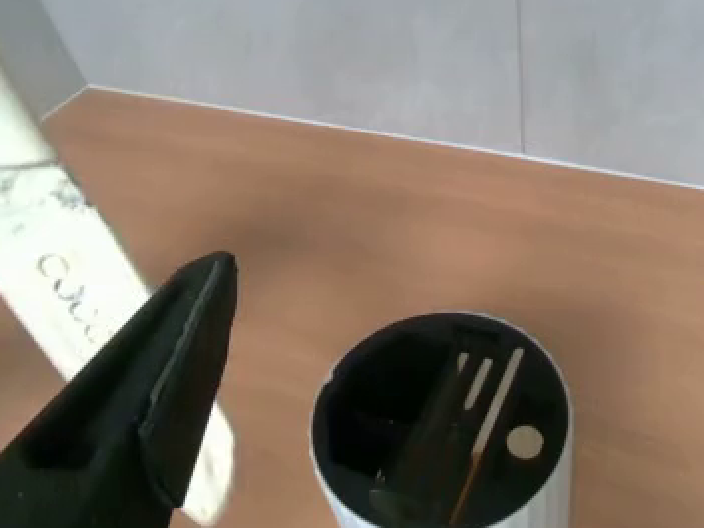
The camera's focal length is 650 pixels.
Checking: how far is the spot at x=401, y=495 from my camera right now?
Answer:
Its depth is about 33.6 cm.
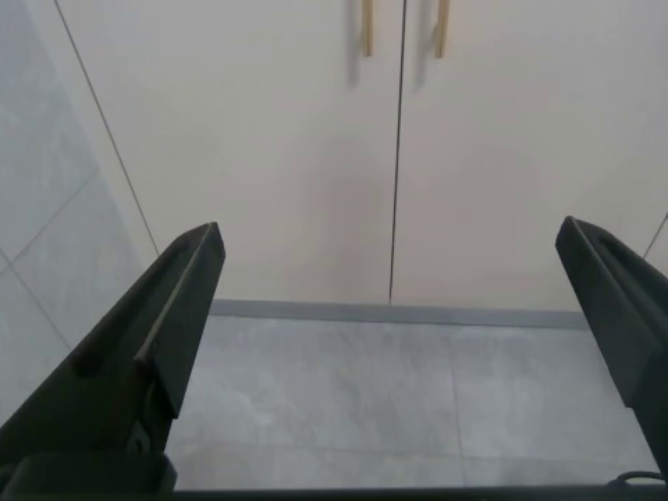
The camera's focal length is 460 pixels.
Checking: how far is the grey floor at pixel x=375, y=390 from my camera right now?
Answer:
Its depth is about 88.3 cm.
